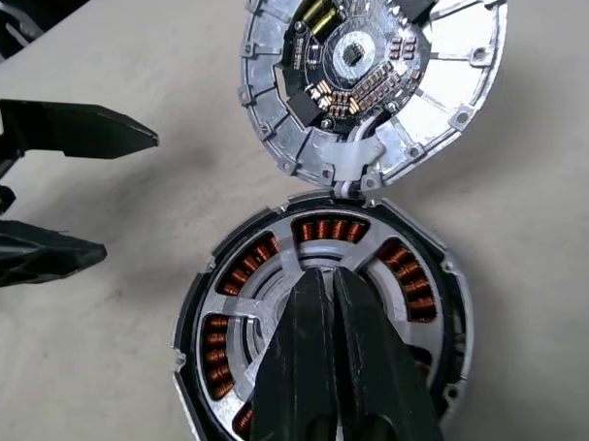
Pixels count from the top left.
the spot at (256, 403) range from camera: 6.3 centimetres
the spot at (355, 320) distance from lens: 7.5 centimetres
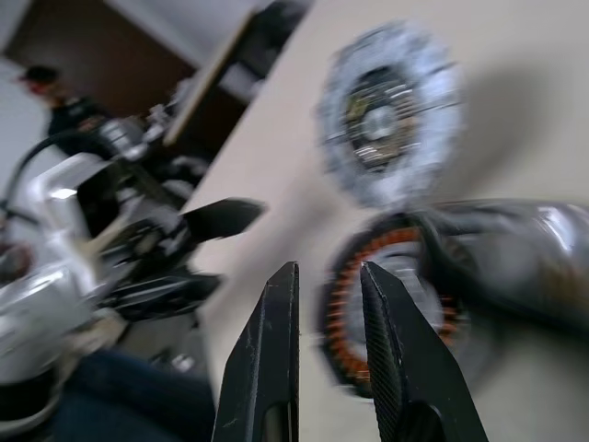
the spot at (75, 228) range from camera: 21.3 centimetres
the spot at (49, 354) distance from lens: 26.7 centimetres
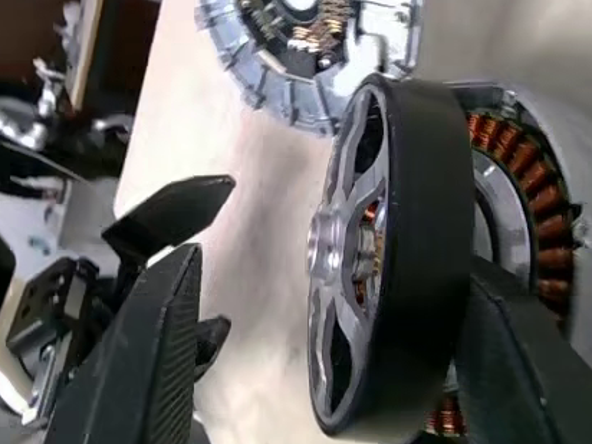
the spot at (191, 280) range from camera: 9.0 centimetres
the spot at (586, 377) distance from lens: 7.0 centimetres
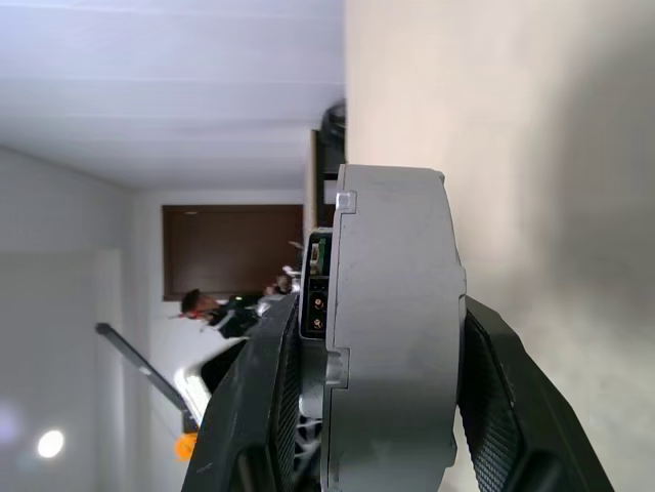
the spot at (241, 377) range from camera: 6.8 centimetres
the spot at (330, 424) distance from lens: 7.5 centimetres
